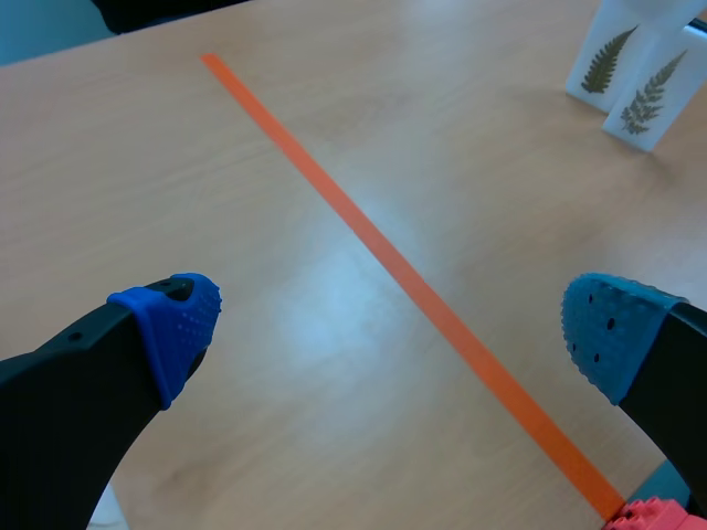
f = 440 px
- Depth of the tape at x=388, y=265 from the viewer?
[a] 35.4 cm
[b] 51.0 cm
[c] 105.3 cm
[d] 73.3 cm
- a
- What distance separates the spot at x=175, y=180 from the tape at x=388, y=265?
[a] 20.9 cm
[b] 9.7 cm
- a
- I need to know if the spot at x=485, y=501 is closer than 41 cm to the camera.
[a] No
[b] Yes
- b
- Distance between the spot at x=404, y=488 and the spot at x=485, y=501 please
[a] 3.0 cm
[b] 5.0 cm
- b
- What's nearer the camera in this picture, the spot at x=175, y=180 or the spot at x=551, y=22?
[a] the spot at x=551, y=22
[b] the spot at x=175, y=180
- b
- So how far away from us is the spot at x=140, y=222 in this picture?
[a] 36.5 cm
[b] 59.1 cm
- a
- Let me check the distance from the spot at x=296, y=506 to the spot at x=551, y=22.
[a] 31.7 cm
[b] 268.3 cm
[c] 131.7 cm
[d] 64.6 cm
- d
- Range to the spot at x=404, y=488?
[a] 26.6 cm
[b] 54.1 cm
- a
